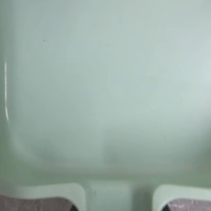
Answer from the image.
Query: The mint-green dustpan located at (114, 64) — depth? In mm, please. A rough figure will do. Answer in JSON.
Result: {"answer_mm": 126}
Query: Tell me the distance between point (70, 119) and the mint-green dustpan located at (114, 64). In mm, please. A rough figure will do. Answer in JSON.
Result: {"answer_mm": 35}
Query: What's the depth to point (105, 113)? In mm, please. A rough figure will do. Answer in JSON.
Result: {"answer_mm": 125}
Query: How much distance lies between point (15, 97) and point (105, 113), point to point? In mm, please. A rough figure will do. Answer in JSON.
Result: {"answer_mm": 48}
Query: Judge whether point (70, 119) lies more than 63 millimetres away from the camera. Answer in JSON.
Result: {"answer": true}
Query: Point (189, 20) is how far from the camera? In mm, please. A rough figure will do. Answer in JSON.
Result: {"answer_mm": 121}
